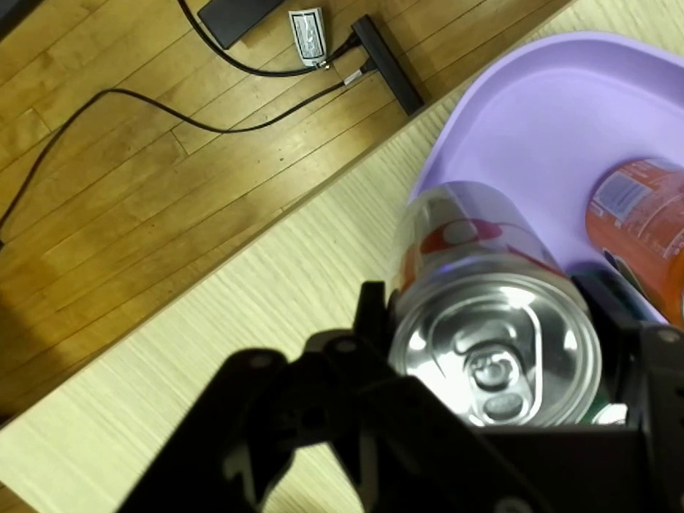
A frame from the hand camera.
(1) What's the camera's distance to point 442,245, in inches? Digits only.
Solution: 6.3
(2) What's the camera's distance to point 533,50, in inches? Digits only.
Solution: 9.6
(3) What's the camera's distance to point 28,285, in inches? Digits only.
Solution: 46.8
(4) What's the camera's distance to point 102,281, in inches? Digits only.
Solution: 45.8
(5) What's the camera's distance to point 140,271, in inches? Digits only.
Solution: 45.0
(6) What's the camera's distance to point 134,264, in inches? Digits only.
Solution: 44.8
